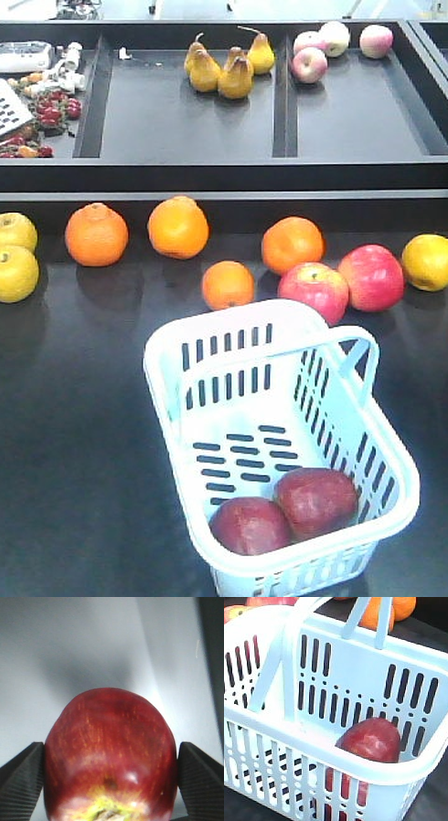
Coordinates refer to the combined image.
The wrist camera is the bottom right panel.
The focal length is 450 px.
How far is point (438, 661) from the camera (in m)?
0.465
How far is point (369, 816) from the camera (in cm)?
41.7
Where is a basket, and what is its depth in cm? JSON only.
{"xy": [420, 664], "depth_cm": 47.5}
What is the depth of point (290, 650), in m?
0.322
